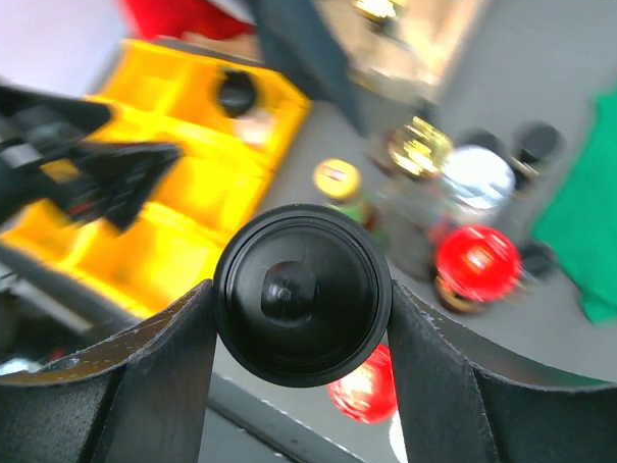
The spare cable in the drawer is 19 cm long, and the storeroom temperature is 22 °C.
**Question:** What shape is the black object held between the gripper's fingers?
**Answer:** It is round, like a disc with a small knob-like bump in the middle.

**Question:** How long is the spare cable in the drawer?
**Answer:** 19 cm

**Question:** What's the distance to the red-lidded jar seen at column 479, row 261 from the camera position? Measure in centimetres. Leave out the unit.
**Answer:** 34.7

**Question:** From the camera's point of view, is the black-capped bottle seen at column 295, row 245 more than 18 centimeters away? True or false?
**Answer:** False.

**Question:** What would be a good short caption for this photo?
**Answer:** Gripper above a cluttered grey tabletop

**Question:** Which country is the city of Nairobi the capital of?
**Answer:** Nairobi is the capital of Kenya.

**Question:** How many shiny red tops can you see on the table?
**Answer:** Two

